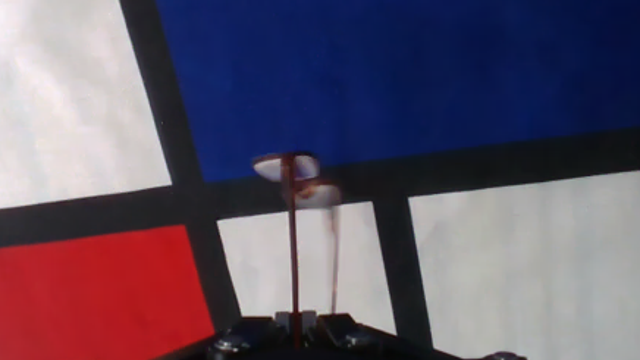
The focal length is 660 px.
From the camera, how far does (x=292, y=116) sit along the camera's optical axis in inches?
14.83

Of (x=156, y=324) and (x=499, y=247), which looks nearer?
(x=499, y=247)

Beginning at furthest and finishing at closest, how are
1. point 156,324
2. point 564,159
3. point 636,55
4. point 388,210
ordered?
point 156,324 > point 388,210 > point 564,159 > point 636,55

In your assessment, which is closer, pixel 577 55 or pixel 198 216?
pixel 577 55

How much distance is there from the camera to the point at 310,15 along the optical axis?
353 mm

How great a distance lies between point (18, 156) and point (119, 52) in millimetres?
98

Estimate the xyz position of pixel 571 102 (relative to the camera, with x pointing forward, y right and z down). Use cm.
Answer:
(35.6, 13.4, -4.2)

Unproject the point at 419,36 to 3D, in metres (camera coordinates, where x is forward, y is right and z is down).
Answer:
(0.351, 0.053, -0.077)

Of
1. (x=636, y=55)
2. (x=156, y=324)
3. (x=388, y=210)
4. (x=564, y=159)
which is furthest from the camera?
(x=156, y=324)

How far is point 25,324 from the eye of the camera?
17.98 inches

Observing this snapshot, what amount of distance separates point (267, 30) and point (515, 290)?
0.695ft

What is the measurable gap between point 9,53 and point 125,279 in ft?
0.517

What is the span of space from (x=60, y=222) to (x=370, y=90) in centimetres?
21.5

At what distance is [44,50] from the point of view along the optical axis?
1.236ft

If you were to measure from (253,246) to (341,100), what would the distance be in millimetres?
109

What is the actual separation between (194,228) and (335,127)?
11.2 centimetres

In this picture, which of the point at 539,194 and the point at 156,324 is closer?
the point at 539,194

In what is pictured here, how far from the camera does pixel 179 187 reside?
0.402 m

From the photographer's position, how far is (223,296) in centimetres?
43.0

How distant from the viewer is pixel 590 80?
1.148 ft

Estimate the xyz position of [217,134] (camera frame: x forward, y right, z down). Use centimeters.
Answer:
(38.6, -6.0, -2.7)

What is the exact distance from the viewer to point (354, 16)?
0.351 metres

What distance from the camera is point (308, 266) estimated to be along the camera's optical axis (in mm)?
414
